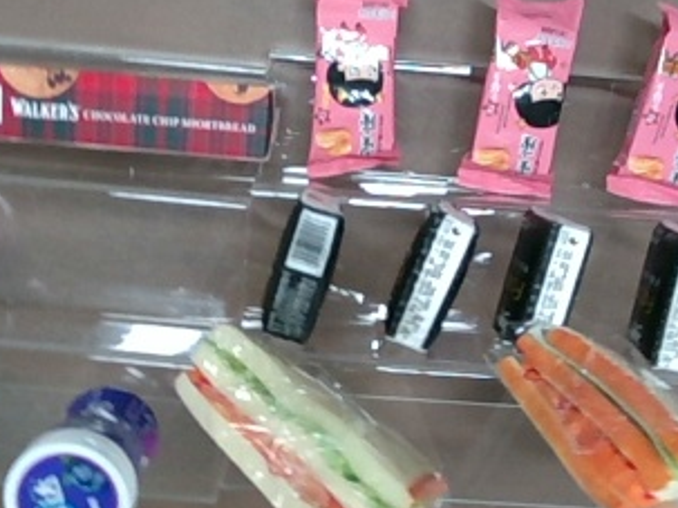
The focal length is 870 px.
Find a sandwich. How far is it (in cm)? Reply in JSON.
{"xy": [341, 477], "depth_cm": 36.7}
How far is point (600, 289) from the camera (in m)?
0.595
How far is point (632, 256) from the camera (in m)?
0.592
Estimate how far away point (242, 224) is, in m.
0.572
